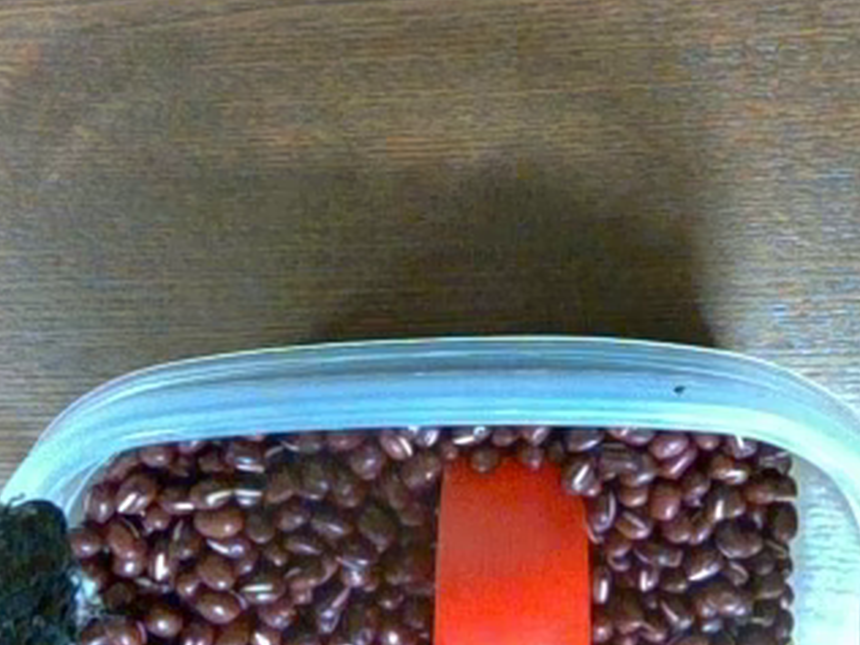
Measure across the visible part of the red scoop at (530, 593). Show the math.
Physical span ≈ 2.9 cm
Endpoints: (436, 593), (589, 593)
Span in the image = 589 - 436 = 153 px
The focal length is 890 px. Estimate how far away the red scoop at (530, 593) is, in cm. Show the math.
Depth = focal length · physical span / span in the image = 890 · 2.9 / 153 = 16.9 cm
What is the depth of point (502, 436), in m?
0.168
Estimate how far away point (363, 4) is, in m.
0.201
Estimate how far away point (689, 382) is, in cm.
13.6
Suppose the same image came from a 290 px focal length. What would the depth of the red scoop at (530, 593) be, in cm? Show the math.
Depth = focal length · physical span / span in the image = 290 · 2.9 / 153 = 5.5 cm
